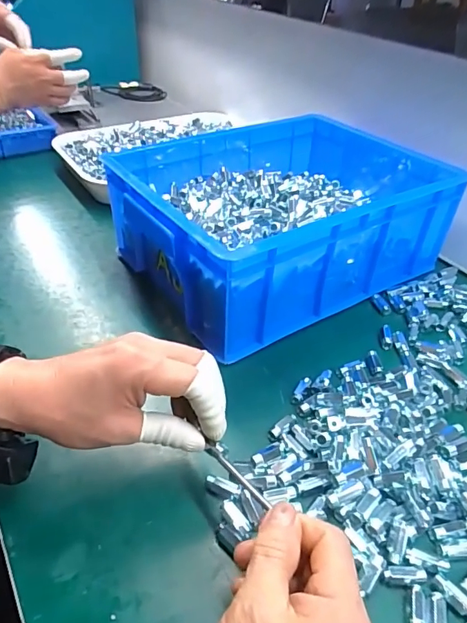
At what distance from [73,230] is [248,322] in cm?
33.2

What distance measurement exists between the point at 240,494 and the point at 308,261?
8.76 inches

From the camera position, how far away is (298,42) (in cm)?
72.8

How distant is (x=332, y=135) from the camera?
0.653 m

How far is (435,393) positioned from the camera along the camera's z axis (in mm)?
423

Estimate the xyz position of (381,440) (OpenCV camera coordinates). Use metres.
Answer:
(0.118, 0.103, 0.370)

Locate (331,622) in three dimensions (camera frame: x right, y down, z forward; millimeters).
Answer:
(46, 147, 217)

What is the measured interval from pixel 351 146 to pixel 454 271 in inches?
8.74

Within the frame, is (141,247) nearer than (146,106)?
Yes

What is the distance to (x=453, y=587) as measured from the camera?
0.297 m

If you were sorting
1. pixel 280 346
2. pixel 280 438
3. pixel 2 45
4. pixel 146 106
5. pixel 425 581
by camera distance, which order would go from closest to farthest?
pixel 425 581, pixel 280 438, pixel 280 346, pixel 2 45, pixel 146 106

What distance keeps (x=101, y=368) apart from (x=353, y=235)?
0.943ft

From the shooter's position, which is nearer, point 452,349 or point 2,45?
point 452,349

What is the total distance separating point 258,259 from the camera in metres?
0.399

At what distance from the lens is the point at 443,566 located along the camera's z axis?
1.008 ft

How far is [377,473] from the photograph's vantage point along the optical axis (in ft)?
1.135

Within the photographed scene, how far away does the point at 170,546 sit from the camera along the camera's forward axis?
1.049 ft

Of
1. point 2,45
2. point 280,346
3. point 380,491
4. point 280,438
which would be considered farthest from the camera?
point 2,45

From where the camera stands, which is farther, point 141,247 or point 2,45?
point 2,45

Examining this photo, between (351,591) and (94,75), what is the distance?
1.383 metres

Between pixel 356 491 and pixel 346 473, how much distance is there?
0.014 meters

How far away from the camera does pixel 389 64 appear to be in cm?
61.5

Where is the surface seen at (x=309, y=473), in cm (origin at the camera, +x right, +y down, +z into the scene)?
(5.8, 12.3, 35.2)
